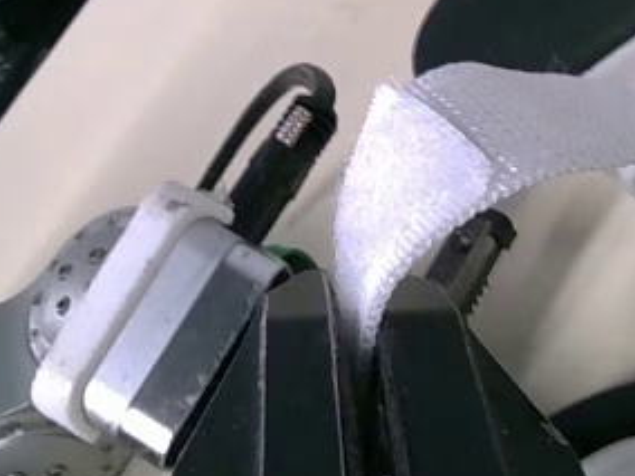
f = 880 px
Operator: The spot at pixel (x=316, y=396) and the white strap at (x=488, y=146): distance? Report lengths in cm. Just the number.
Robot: 3.0
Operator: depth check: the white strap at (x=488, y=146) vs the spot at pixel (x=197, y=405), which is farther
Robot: spot at pixel (x=197, y=405)
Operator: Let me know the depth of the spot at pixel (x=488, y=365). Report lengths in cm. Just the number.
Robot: 7.6
